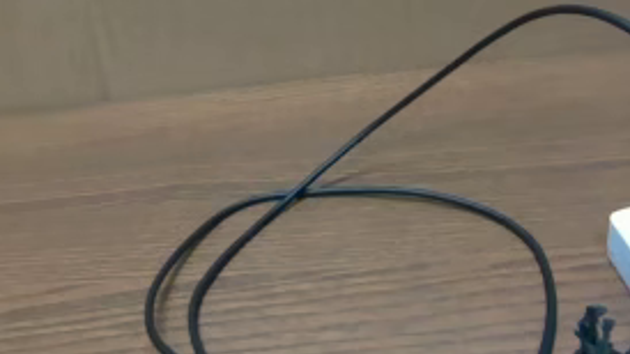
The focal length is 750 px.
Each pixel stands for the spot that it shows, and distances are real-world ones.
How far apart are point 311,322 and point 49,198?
0.225 metres

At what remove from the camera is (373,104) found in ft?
1.900

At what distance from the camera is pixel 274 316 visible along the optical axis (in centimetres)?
38.4

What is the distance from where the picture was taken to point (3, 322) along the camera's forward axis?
0.396 metres

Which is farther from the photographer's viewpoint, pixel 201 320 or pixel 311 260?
pixel 311 260

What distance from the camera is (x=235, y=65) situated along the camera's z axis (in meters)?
0.629

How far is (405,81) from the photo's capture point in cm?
60.6

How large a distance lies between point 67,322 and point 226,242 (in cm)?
10.1

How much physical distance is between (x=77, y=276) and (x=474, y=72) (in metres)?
0.351

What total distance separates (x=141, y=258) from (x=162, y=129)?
6.53 inches

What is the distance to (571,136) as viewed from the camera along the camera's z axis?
50.9cm

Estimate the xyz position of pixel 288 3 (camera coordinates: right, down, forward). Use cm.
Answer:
(-2.2, -14.2, 60.4)

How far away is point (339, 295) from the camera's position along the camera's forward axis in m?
0.395

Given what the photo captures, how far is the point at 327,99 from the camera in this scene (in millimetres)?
592

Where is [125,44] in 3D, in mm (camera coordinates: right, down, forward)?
(-162, -113, 616)

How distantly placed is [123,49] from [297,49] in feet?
0.489

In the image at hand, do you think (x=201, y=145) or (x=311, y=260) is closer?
(x=311, y=260)

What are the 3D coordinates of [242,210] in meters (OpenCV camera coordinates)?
(-0.046, 0.020, 0.469)

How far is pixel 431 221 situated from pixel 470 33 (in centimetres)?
23.5

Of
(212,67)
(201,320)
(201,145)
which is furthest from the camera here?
(212,67)

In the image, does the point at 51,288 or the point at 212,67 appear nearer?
the point at 51,288

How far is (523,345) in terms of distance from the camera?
356mm

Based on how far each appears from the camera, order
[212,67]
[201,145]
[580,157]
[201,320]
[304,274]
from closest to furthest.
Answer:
[201,320] < [304,274] < [580,157] < [201,145] < [212,67]
